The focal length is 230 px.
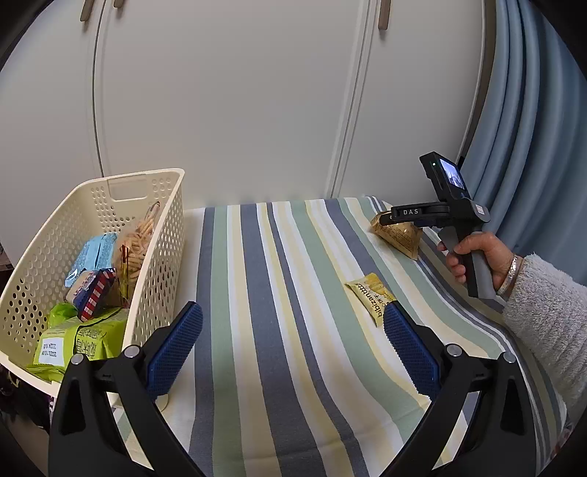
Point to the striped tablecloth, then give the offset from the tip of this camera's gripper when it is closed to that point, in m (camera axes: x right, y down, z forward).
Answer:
(264, 279), offset (-0.032, 0.013, 0.149)

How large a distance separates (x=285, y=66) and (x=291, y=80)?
28 millimetres

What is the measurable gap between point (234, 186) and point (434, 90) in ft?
1.637

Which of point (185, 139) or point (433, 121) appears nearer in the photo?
point (185, 139)

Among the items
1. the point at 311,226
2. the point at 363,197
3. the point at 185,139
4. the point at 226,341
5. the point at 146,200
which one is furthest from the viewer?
the point at 363,197

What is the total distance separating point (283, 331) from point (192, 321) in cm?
14.8

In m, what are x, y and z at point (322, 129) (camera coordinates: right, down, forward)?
(0.056, -0.197, 0.362)

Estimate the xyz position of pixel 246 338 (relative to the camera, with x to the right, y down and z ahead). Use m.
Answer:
(-0.045, 0.099, 0.213)

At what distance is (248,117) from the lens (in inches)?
12.26

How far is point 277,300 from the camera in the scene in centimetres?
25.7

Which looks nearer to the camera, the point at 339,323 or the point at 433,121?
the point at 339,323

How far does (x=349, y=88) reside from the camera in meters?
0.322

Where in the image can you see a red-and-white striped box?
(96, 294)

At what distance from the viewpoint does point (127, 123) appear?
0.241 meters

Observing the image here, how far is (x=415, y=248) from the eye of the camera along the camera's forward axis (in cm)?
35.7

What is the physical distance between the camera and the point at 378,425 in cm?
14.6

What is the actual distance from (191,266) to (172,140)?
0.197 m

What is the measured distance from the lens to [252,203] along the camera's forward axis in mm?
409

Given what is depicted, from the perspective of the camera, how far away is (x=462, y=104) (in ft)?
1.283

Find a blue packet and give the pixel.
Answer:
(90, 253)
